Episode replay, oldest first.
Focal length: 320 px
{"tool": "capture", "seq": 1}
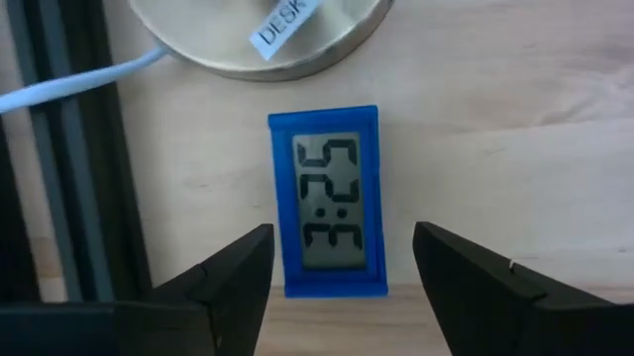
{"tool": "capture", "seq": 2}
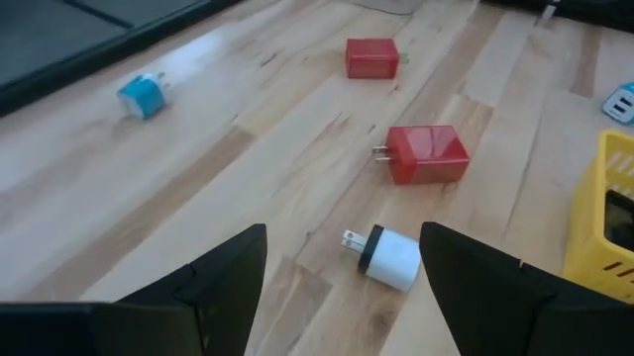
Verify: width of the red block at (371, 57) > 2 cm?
Yep.
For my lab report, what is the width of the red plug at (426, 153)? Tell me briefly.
The red plug at (426, 153): about 6.4 cm.
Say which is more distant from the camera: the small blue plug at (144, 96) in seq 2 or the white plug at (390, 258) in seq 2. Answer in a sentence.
The small blue plug is further away.
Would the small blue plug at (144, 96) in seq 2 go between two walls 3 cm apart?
Nope.
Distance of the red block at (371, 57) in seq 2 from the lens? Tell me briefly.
Around 35.4 cm.
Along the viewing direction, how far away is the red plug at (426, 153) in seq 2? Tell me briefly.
25.8 cm.
